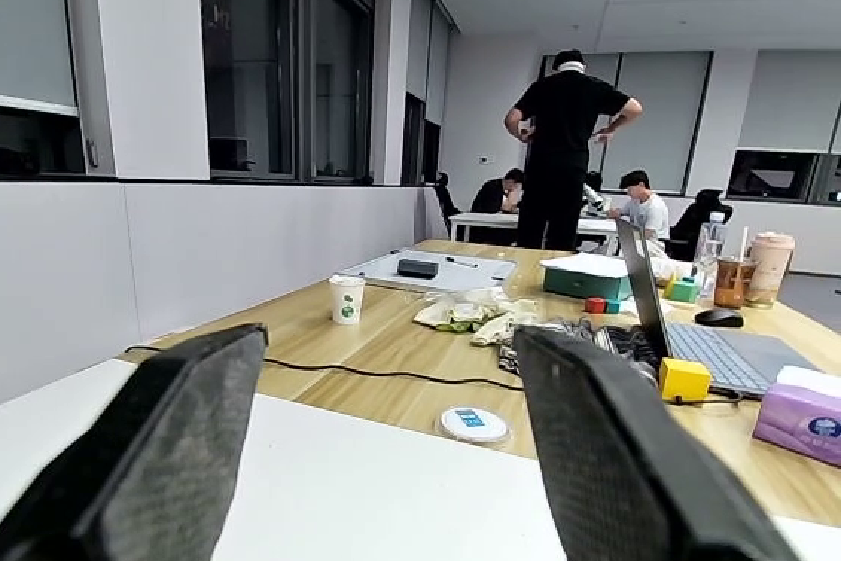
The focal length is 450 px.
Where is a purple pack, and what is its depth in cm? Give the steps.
Position in the image: (800, 417)
Endpoints: (796, 451), (812, 389)
Apparent size = √((812 - 796)² + (451 - 389)²) = 64 px
Actual size ≈ 7.1 cm
Depth = focal length · actual size / apparent size = 450 · 7.1 / 64 = 49.9 cm
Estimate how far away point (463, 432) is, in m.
0.48
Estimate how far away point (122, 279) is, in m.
0.66
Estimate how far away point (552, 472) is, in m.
0.08
